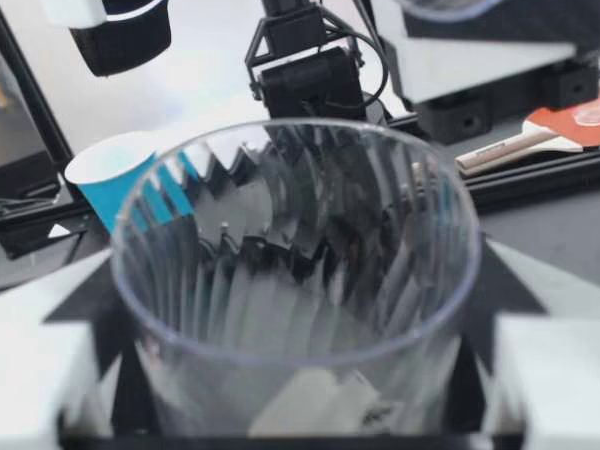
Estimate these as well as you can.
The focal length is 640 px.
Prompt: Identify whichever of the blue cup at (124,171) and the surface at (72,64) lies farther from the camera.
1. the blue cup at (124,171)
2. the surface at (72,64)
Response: 2

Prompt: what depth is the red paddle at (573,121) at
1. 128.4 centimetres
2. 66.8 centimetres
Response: 2

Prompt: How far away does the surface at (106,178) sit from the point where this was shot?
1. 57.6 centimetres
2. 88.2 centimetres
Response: 1

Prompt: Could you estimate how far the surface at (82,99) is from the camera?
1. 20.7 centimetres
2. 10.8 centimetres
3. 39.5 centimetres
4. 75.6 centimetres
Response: 4

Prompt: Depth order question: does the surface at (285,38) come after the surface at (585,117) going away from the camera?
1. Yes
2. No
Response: 2

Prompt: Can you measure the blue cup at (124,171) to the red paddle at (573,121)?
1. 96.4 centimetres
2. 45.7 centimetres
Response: 2

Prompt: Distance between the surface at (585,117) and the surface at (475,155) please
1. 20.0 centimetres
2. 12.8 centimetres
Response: 2

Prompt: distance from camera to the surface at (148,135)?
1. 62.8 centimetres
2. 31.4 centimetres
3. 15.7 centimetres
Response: 1

